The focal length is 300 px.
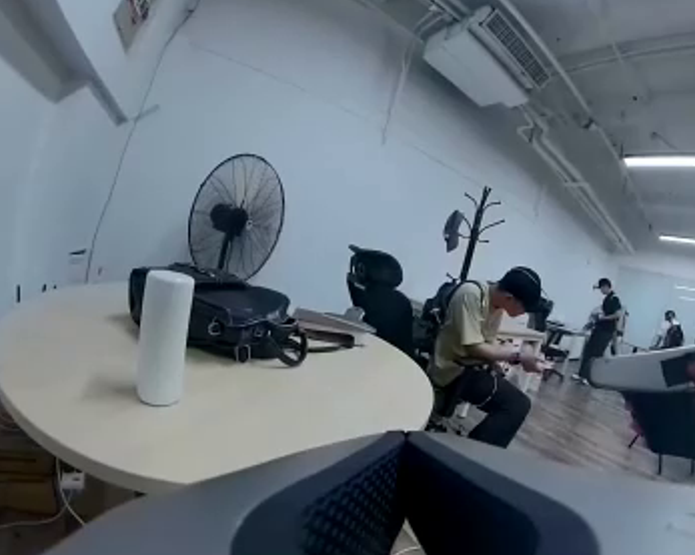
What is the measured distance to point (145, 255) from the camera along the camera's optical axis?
1722 millimetres

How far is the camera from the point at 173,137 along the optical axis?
170.6cm

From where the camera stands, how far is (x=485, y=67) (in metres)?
2.05

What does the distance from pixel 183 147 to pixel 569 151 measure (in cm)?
392.1

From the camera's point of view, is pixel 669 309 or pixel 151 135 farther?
pixel 669 309

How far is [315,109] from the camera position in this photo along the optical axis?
2.11m

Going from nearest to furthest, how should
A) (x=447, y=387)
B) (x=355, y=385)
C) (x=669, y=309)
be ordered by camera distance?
(x=355, y=385) → (x=447, y=387) → (x=669, y=309)

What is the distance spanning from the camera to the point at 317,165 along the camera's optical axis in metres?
2.19

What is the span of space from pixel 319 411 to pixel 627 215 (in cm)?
630.6

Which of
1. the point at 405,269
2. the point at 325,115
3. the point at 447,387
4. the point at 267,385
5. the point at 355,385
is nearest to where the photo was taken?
the point at 267,385

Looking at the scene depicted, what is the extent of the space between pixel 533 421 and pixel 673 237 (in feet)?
15.14

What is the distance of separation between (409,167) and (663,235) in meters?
5.05

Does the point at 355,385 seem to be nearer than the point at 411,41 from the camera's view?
Yes

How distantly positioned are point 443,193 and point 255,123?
1778 mm

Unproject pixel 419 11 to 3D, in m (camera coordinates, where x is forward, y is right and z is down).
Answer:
(2.098, 0.534, -2.342)

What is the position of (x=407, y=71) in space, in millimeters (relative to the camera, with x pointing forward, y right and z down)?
(2379, 480, -1861)

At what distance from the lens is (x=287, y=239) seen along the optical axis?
85.25 inches

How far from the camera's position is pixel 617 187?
361.4cm

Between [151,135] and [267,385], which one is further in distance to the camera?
[151,135]

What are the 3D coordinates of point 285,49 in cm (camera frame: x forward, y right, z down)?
(191.7, -49.7, -164.5)

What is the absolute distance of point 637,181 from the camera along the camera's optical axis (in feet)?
10.03

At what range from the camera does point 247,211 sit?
1756 mm

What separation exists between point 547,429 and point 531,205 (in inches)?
109.53
